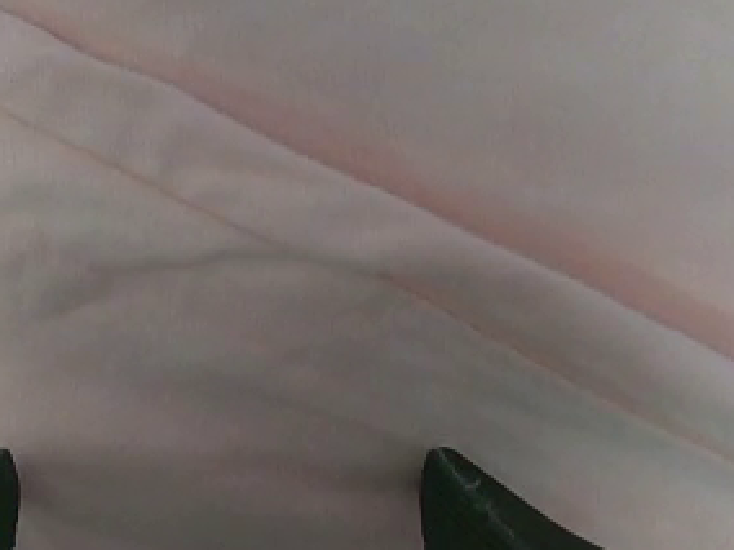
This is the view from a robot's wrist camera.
[request] Range to the spot at (x=109, y=81)?
[reply] approximately 14.2 cm
[request] Depth to the spot at (x=24, y=373), please.
[reply] approximately 15.3 cm
[request] Distance from camera to the spot at (x=177, y=29): does it exceed 6 cm?
[reply] yes
[request] Estimate the true distance between the spot at (x=109, y=81) and the spot at (x=365, y=512).
[reply] approximately 7.5 cm
[request] How far off is the spot at (x=189, y=344) from whoever took this picture?
[reply] approximately 15.1 cm
[request] Estimate how far the spot at (x=6, y=166) lies from the spot at (x=502, y=313) in the physical scene.
[reply] approximately 7.5 cm
[request] the depth at the spot at (x=502, y=313)?
[reply] approximately 14.9 cm
